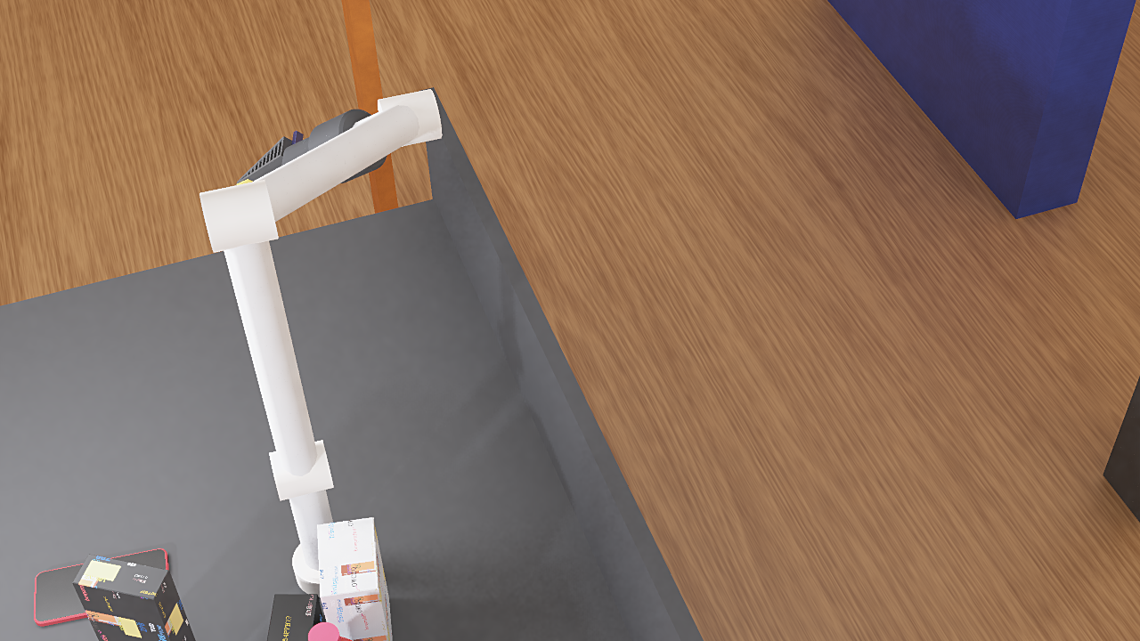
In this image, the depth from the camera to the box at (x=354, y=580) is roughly 4.9 ft.
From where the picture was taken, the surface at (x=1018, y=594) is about 7.7 ft away.
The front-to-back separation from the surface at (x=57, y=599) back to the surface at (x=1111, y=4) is 3.2 ft.
